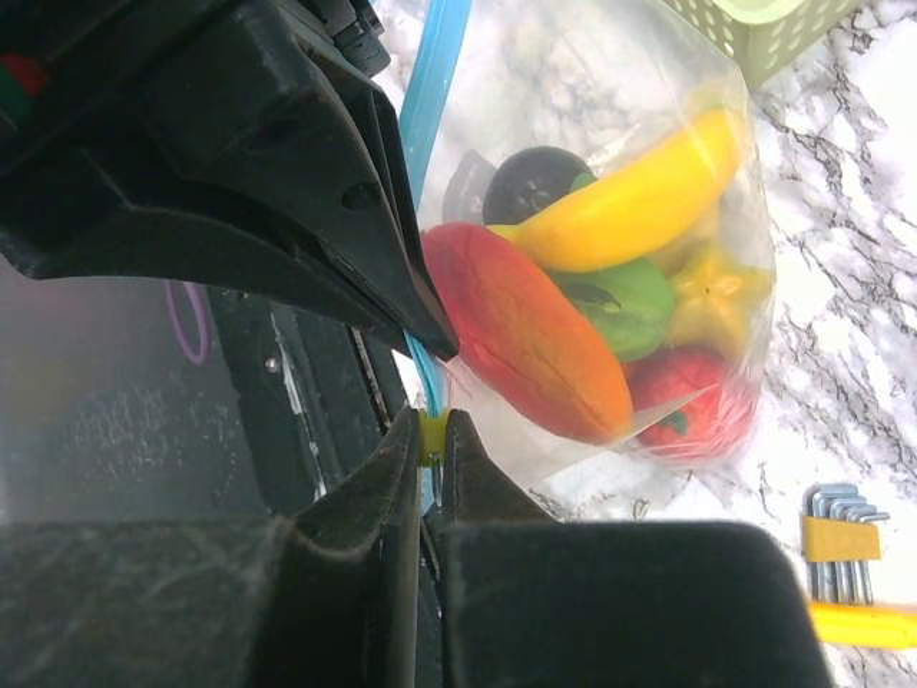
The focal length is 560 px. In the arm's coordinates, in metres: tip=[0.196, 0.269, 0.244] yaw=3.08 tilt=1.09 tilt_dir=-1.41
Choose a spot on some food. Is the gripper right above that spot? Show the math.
Food: pixel (505, 330)
Going straight down, the gripper lands at: (598, 434)
Offset right in the image ~ 0.005 m, after correcting for the viewing angle (in raw pixels, the point is left of the landing spot)
Offset up in the image ~ 0.031 m
Image right, in the arm's axes = (cos(yaw), sin(yaw)) = (cos(3.08), sin(3.08)) = (-0.998, 0.062)
Image up, in the arm's axes = (-sin(yaw), cos(yaw)) = (-0.062, -0.998)
Move = offset right * image right + offset up * image up = 0.005 * (-0.998, 0.062) + 0.031 * (-0.062, -0.998) = (-0.007, -0.031) m
New position = tip + move = (0.196, 0.269) + (-0.007, -0.031) = (0.189, 0.238) m
Length of the move = sqrt((-0.007)**2 + (-0.031)**2) = 0.032 m
Lined up (within 0.02 m)? 0.032 >= 0.02, so no
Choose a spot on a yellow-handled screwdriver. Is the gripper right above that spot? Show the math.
Yellow-handled screwdriver: pixel (864, 627)
Going straight down, the gripper lands at: (598, 434)
Offset right in the image ~ 0.128 m
Offset up in the image ~ -0.098 m
Image right, in the arm's axes = (cos(yaw), sin(yaw)) = (cos(3.08), sin(3.08)) = (-0.998, 0.062)
Image up, in the arm's axes = (-sin(yaw), cos(yaw)) = (-0.062, -0.998)
Move = offset right * image right + offset up * image up = 0.128 * (-0.998, 0.062) + (-0.098) * (-0.062, -0.998) = (-0.122, 0.106) m
New position = tip + move = (0.196, 0.269) + (-0.122, 0.106) = (0.074, 0.375) m
Length of the move = sqrt((-0.122)**2 + 0.106**2) = 0.162 m
Lined up (within 0.02 m)? 0.162 >= 0.02, so no
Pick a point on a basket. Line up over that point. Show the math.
Basket: pixel (762, 35)
Going straight down, the gripper lands at: (598, 434)
Offset right in the image ~ 0.108 m
Offset up in the image ~ 0.199 m
Image right, in the arm's axes = (cos(yaw), sin(yaw)) = (cos(3.08), sin(3.08)) = (-0.998, 0.062)
Image up, in the arm's axes = (-sin(yaw), cos(yaw)) = (-0.062, -0.998)
Move = offset right * image right + offset up * image up = 0.108 * (-0.998, 0.062) + 0.199 * (-0.062, -0.998) = (-0.120, -0.192) m
New position = tip + move = (0.196, 0.269) + (-0.120, -0.192) = (0.076, 0.077) m
Length of the move = sqrt((-0.120)**2 + (-0.192)**2) = 0.226 m
Lined up to begin with (within 0.02 m)? 0.226 >= 0.02, so no
